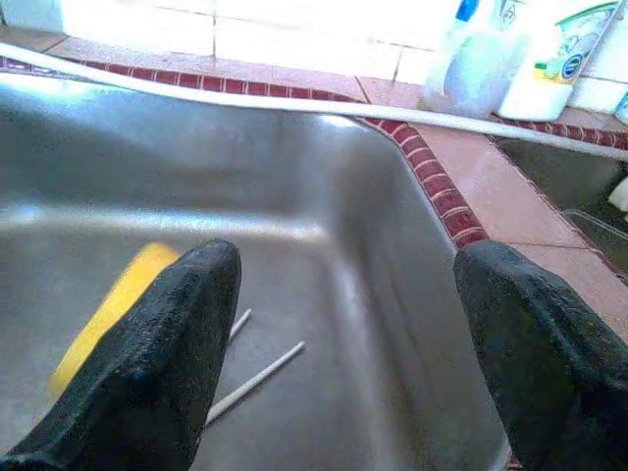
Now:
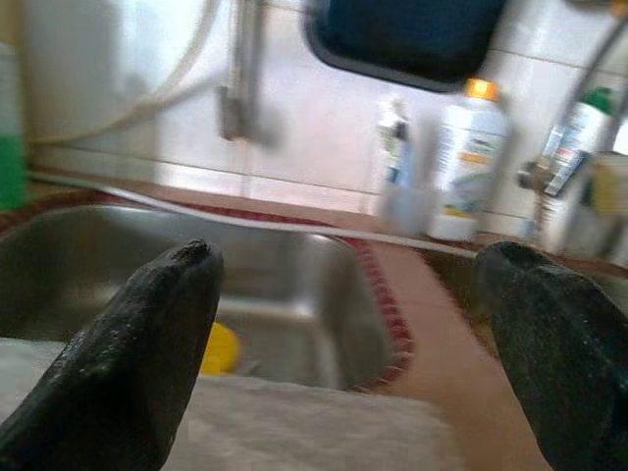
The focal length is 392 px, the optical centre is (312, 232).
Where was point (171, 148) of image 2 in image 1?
out of view
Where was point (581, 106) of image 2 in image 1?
out of view
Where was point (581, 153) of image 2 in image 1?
out of view
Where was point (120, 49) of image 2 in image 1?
out of view
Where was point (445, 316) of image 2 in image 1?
[584, 267]
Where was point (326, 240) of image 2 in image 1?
[350, 126]
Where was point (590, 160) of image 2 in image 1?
out of view
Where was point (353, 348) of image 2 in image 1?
[403, 303]
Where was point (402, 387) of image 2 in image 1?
out of view
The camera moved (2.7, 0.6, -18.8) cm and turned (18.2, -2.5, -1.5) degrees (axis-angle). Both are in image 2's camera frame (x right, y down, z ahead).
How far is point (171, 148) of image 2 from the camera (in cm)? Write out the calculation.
Match in image 1: out of view, so can't triangulate
Depth ≈ 59.2 cm
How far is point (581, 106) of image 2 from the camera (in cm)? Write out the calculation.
Match in image 1: out of view, so can't triangulate
Depth ≈ 56.5 cm
